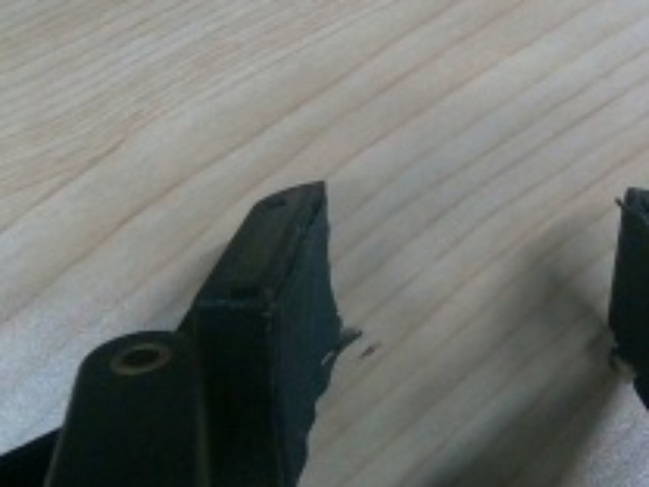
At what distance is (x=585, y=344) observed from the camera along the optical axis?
0.342ft

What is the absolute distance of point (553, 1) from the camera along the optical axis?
13.4 cm

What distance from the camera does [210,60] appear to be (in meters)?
0.13

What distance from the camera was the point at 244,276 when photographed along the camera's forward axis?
75 mm

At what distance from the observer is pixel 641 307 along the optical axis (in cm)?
8.1

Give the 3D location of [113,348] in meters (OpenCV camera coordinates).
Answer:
(-0.021, 0.011, 0.072)

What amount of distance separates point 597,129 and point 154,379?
92mm

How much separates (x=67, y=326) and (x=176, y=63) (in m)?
0.05

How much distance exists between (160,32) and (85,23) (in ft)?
0.05

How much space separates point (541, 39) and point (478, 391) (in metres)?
0.07

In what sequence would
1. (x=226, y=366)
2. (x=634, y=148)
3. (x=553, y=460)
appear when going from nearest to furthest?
(x=226, y=366) → (x=553, y=460) → (x=634, y=148)

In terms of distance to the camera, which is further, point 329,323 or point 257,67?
point 257,67

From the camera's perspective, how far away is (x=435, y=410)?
10.2cm

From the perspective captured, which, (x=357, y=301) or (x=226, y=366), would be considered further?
(x=357, y=301)

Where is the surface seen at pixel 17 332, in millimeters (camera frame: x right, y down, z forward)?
(-47, 14, 113)

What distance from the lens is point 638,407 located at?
0.327 feet

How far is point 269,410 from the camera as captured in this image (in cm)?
7.3

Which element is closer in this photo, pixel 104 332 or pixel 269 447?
pixel 269 447

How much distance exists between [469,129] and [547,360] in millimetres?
44

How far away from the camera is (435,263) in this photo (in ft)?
0.37

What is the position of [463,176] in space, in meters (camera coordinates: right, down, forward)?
(0.025, -0.012, 0.118)

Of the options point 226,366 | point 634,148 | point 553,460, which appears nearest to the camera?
point 226,366

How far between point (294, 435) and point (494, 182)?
2.39 inches
